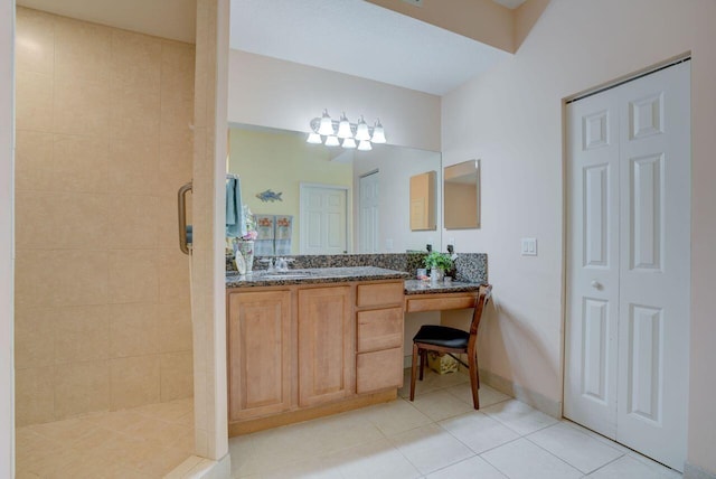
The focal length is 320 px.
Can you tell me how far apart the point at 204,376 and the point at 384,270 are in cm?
140

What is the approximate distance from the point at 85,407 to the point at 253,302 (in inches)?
49.2

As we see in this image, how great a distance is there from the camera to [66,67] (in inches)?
73.4

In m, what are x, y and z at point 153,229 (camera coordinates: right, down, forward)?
(-1.32, -0.06, 2.06)

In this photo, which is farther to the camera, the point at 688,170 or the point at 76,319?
the point at 76,319

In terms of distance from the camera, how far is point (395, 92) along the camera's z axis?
2.79 meters

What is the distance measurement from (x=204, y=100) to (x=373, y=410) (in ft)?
6.76

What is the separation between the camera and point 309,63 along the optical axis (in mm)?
2400

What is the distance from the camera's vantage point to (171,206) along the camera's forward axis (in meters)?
2.10

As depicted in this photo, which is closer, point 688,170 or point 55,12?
point 688,170

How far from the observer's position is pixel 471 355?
212cm

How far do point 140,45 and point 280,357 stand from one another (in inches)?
84.1

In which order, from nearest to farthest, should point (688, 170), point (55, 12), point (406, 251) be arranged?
point (688, 170) → point (55, 12) → point (406, 251)

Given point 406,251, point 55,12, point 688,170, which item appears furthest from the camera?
point 406,251

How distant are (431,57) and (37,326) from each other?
3.05 meters

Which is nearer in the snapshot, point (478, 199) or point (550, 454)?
point (550, 454)

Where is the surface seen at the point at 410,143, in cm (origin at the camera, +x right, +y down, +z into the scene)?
(47, -86, 286)

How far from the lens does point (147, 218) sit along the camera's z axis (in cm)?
205

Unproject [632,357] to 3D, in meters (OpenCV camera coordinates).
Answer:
(1.47, 0.63, 1.70)

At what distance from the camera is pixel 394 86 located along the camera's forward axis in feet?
9.14

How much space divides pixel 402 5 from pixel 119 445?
289 centimetres

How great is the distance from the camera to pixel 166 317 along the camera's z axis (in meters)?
2.10

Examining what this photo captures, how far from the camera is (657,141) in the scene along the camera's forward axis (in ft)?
5.25
